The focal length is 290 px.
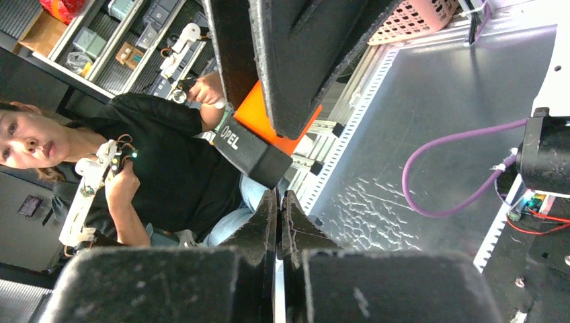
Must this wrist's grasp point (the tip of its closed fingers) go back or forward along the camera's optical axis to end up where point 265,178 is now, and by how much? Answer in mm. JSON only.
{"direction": "back", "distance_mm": 35}

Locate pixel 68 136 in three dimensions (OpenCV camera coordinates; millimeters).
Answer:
(-595, -71, 797)

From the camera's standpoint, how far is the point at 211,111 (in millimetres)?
972

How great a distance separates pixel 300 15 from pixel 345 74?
2.502 ft

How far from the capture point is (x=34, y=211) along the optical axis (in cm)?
322.1

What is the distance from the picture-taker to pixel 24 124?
718mm

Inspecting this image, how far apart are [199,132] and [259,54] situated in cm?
99.0

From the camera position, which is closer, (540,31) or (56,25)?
(540,31)

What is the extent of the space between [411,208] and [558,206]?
177mm

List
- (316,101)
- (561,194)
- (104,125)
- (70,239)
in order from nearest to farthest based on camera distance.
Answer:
(316,101)
(561,194)
(70,239)
(104,125)

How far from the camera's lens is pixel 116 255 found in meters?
0.03

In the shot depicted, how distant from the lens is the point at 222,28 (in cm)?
12.9

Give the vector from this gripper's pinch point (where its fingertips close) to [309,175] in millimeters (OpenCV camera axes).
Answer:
(66, 14, 571)

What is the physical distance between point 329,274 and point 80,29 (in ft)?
11.86

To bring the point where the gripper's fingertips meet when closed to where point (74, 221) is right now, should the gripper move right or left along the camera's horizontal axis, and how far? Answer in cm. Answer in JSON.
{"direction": "left", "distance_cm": 50.4}

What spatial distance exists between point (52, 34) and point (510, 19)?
11.459 ft

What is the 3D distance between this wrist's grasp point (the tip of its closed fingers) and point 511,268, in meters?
0.35

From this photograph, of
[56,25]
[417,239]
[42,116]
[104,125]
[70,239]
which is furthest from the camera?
[56,25]

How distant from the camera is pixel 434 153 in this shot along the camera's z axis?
1.603 ft

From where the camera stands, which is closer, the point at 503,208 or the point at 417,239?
the point at 503,208

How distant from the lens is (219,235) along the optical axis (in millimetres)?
948

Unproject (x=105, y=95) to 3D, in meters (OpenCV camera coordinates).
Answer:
(-1.837, -0.697, 2.983)

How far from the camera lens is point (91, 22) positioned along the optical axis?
2.84 metres

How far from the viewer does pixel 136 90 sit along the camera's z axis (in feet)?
10.00

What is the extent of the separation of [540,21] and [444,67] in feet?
0.47

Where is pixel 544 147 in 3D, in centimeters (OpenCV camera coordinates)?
(22.7, -1.3, 25.1)

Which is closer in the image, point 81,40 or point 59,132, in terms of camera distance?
point 59,132
